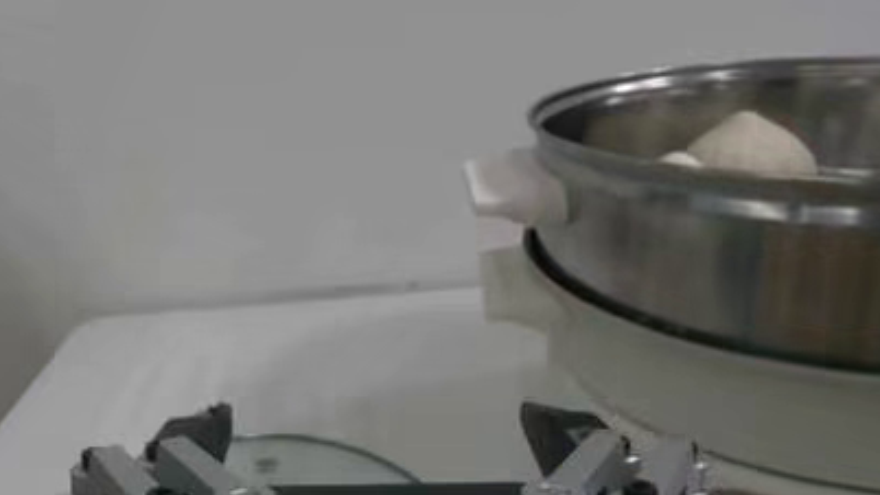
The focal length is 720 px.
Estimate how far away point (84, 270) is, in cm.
73.0
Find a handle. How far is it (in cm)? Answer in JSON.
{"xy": [517, 191], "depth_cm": 35.0}
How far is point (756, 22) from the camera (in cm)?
62.9
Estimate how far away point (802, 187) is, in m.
0.248
